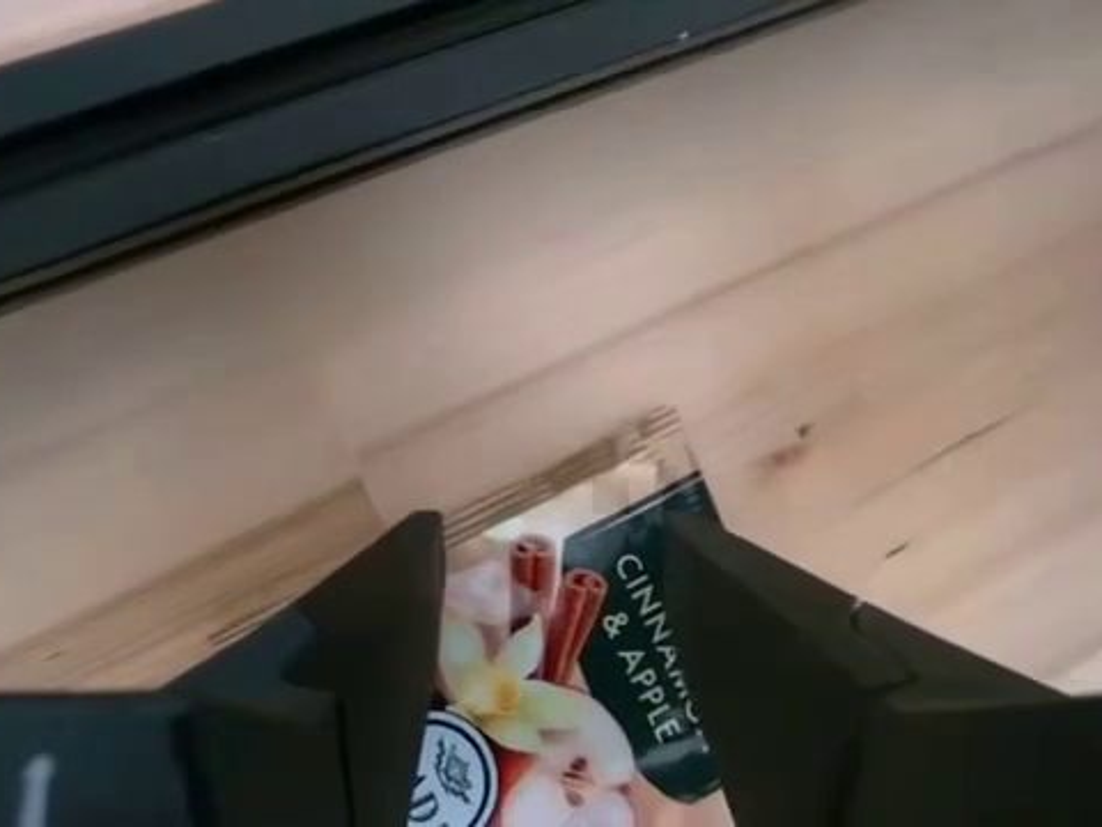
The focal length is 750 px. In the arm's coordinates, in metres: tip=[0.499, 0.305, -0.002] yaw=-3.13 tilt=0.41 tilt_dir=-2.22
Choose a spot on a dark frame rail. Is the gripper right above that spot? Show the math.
Dark frame rail: pixel (207, 161)
Going straight down, the gripper lands at: (556, 549)
Gap right in the image ~ -0.046 m
Gap up in the image ~ 0.051 m
Image right, in the arm's axes = (cos(yaw), sin(yaw)) = (cos(-3.13), sin(-3.13)) = (-1.000, -0.012)
Image up, in the arm's axes = (-sin(yaw), cos(yaw)) = (0.012, -1.000)
Move = gap right * image right + gap up * image up = -0.046 * (-1.000, -0.012) + 0.051 * (0.012, -1.000) = (0.047, -0.050) m
Target = tip + move = (0.499, 0.305) + (0.047, -0.050) = (0.546, 0.255) m
Length of the move = sqrt(0.047**2 + (-0.050)**2) = 0.069 m
Lined up (within 0.02 m)? 0.069 >= 0.02, so no
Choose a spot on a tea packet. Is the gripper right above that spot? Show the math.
Tea packet: pixel (579, 616)
Going straight down, the gripper lands at: (556, 549)
Gap right in the image ~ 0.003 m
Gap up in the image ~ -0.009 m
Image right, in the arm's axes = (cos(yaw), sin(yaw)) = (cos(-3.13), sin(-3.13)) = (-1.000, -0.012)
Image up, in the arm's axes = (-sin(yaw), cos(yaw)) = (0.012, -1.000)
Move = gap right * image right + gap up * image up = 0.003 * (-1.000, -0.012) + (-0.009) * (0.012, -1.000) = (-0.003, 0.009) m
Target = tip + move = (0.499, 0.305) + (-0.003, 0.009) = (0.496, 0.314) m
Length of the move = sqrt((-0.003)**2 + 0.009**2) = 0.009 m
Lined up (within 0.02 m)? 0.009 < 0.02, so yes
